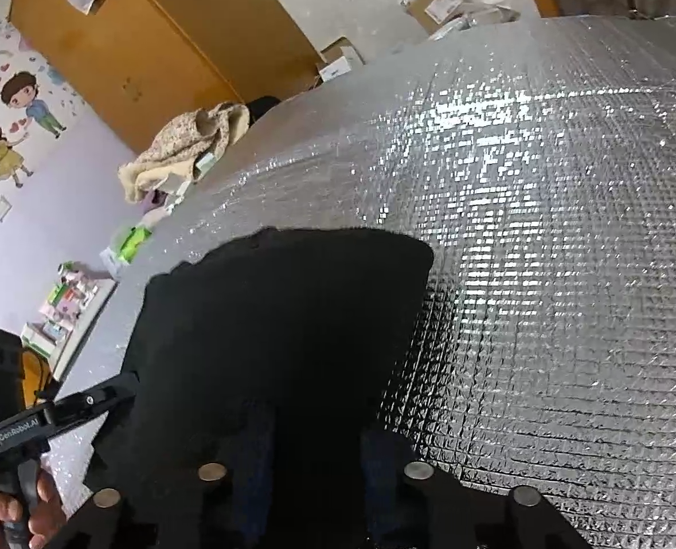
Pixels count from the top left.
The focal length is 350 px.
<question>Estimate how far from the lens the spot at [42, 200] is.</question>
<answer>46 inches</answer>
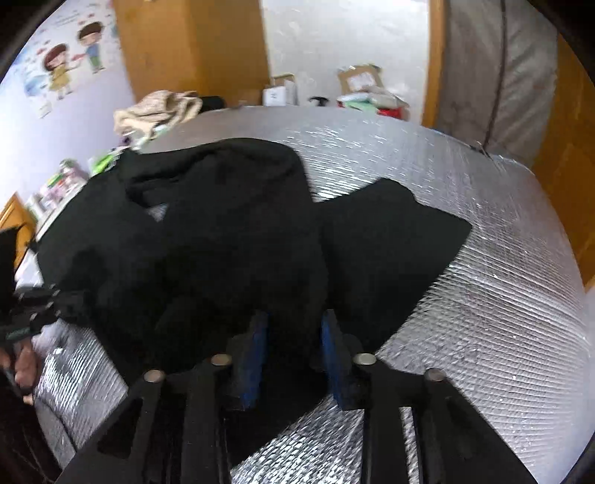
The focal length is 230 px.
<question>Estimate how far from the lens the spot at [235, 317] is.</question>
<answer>6 inches</answer>
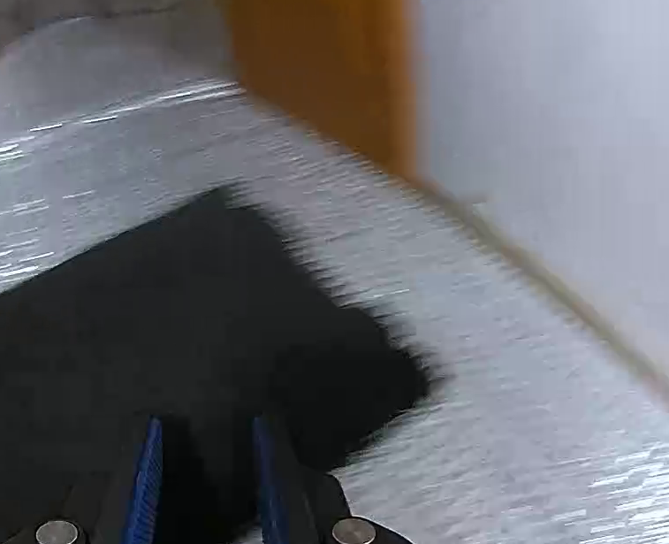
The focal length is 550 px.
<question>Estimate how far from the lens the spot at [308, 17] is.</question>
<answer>42 inches</answer>
